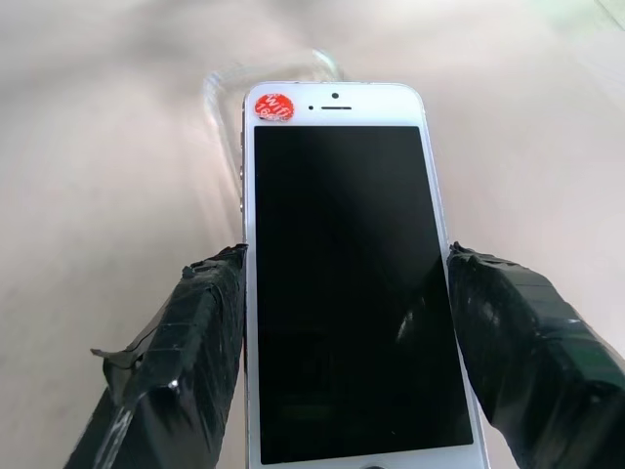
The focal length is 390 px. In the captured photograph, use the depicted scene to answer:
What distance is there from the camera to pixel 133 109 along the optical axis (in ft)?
0.515

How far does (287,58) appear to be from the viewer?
17.3 centimetres

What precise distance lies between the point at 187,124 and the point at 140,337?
0.370ft

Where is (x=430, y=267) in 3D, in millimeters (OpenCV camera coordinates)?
(32, 9, 100)

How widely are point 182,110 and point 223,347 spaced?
118mm

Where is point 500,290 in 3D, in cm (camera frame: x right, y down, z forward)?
(3.6, 1.1, 7.1)

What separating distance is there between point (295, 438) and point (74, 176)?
0.126m

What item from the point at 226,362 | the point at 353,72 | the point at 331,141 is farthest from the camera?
the point at 353,72

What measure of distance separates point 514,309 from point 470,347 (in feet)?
0.073

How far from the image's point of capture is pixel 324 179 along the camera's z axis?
11.0cm

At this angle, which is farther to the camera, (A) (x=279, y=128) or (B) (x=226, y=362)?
(A) (x=279, y=128)

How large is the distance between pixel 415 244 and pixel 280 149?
0.048 meters

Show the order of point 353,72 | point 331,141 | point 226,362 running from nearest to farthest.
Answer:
point 226,362, point 331,141, point 353,72

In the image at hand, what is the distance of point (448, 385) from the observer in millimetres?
89

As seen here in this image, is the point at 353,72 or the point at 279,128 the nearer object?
the point at 279,128

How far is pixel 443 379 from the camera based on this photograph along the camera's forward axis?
89 mm

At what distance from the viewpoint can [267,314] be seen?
0.093 m

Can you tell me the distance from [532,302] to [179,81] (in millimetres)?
155

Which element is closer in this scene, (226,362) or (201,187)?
(226,362)

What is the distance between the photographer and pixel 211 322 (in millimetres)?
66

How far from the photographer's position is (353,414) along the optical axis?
0.283 ft

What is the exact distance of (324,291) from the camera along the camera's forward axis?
95 millimetres

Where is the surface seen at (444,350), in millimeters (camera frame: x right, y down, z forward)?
(33, 28, 91)
